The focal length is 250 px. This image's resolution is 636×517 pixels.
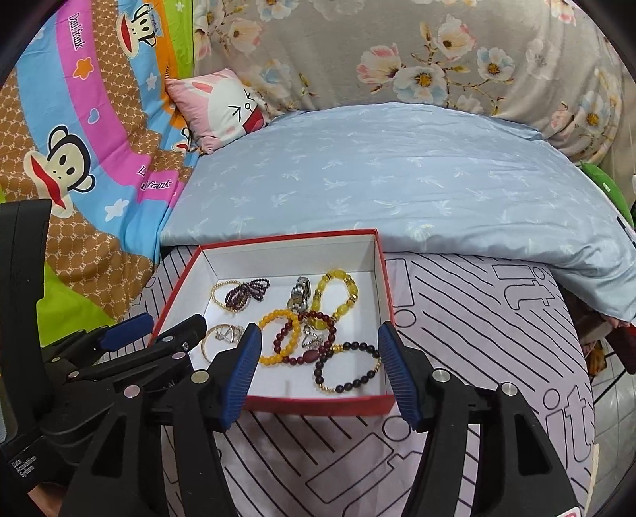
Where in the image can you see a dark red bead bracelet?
(288, 338)

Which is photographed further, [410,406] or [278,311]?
[278,311]

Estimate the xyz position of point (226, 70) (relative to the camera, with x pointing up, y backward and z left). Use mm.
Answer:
(846, -746, 398)

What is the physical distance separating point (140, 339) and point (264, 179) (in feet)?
1.227

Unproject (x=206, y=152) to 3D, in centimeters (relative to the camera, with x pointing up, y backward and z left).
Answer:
(39.6, -72.0, 38.7)

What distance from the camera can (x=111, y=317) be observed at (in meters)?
0.326

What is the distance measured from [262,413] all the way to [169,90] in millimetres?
965

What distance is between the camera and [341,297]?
0.285 meters

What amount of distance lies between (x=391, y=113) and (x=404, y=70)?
0.695 feet

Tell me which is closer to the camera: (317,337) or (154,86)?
(317,337)

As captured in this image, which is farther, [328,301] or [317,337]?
[328,301]

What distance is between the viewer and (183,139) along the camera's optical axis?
24.27 inches

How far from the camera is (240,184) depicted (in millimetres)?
475

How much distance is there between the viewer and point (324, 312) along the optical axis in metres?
0.272

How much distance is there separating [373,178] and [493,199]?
221 mm

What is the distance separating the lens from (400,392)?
82mm

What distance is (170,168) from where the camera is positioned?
0.518 m

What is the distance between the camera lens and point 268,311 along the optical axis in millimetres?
285
